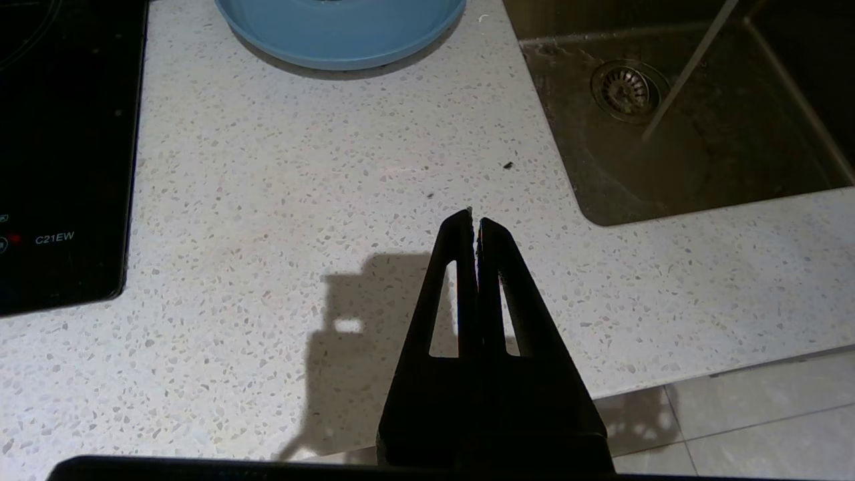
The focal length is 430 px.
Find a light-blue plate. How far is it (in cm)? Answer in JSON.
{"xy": [341, 33], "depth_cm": 32.6}
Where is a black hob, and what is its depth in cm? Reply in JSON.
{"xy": [67, 133], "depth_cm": 27.1}
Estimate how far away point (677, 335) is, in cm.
24.7
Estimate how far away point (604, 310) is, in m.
0.250
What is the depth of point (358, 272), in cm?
24.9
